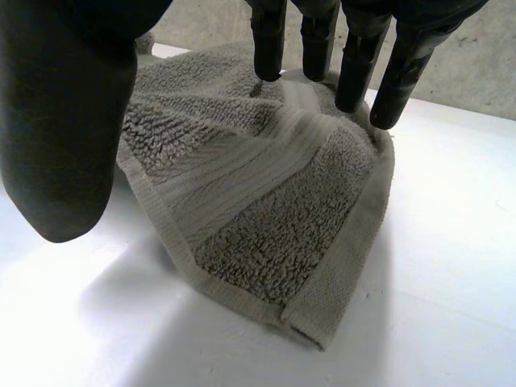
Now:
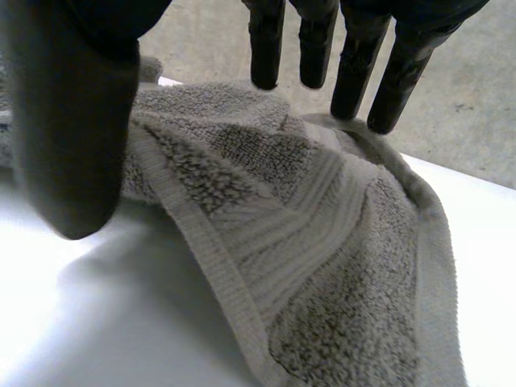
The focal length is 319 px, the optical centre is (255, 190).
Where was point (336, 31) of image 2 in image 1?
hidden
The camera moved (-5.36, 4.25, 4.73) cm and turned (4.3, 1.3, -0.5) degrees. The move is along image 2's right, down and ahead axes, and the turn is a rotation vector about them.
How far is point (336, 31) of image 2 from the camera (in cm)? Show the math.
In image 1: hidden, so can't triangulate
Estimated depth ≈ 57.1 cm
